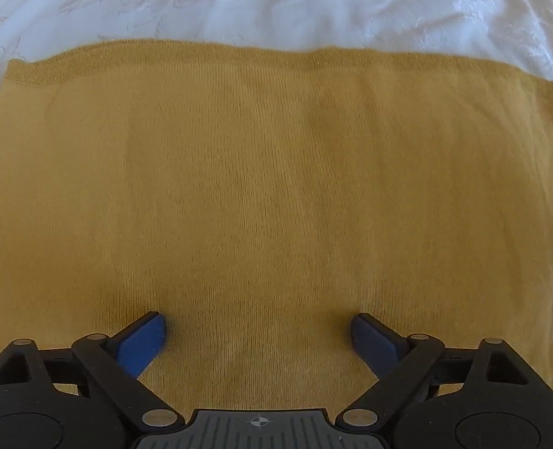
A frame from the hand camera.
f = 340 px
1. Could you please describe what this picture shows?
A black two-fingered gripper with blue pads is positioned over a mustard-yellow ribbed fabric item lying on a white cloth surface.
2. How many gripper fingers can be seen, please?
Two fingers
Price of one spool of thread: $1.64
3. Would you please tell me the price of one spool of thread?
$1.64
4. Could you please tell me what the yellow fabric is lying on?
The yellow fabric is lying on a white cloth.
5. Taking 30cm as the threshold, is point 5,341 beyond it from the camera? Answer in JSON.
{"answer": false}
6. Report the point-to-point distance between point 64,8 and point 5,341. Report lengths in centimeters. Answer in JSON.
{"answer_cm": 24.7}
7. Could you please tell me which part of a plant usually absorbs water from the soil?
The roots
